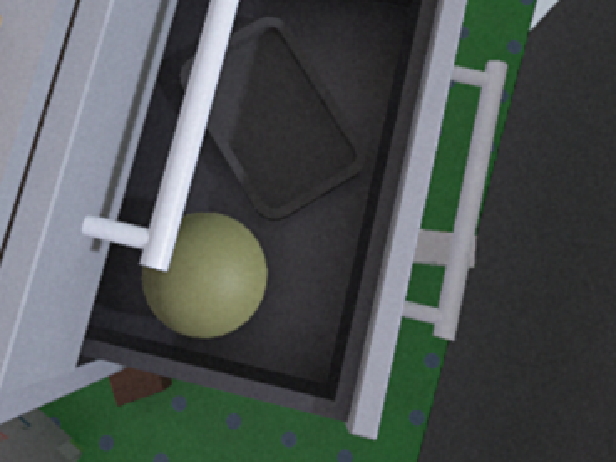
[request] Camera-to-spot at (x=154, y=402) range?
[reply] about 26 inches
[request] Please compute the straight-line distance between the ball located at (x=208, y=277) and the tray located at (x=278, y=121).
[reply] about 5 inches
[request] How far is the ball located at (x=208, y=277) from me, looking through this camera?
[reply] about 12 inches
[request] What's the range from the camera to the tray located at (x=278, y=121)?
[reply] about 15 inches
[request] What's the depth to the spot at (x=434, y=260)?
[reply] about 25 inches
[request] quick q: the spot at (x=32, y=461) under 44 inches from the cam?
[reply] yes
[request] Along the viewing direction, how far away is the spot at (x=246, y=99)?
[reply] about 15 inches
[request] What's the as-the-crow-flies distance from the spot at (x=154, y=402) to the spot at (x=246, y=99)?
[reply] about 15 inches
